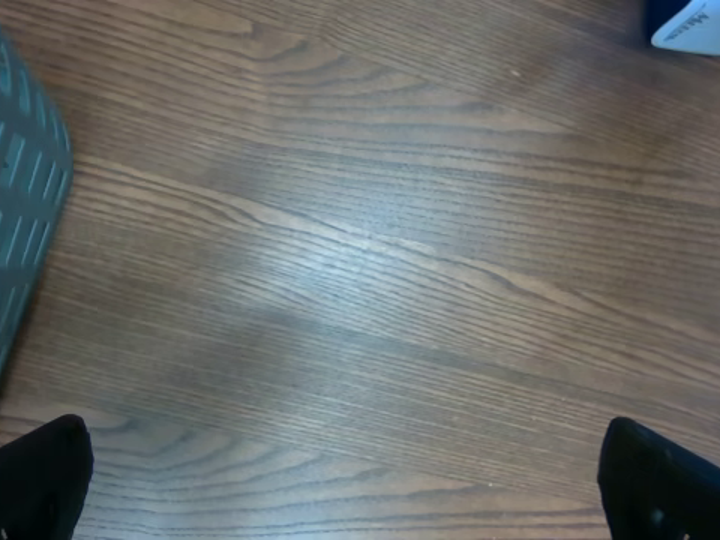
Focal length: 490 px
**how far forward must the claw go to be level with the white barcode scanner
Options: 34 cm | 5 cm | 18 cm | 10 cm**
34 cm

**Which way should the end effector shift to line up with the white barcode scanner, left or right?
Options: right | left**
right

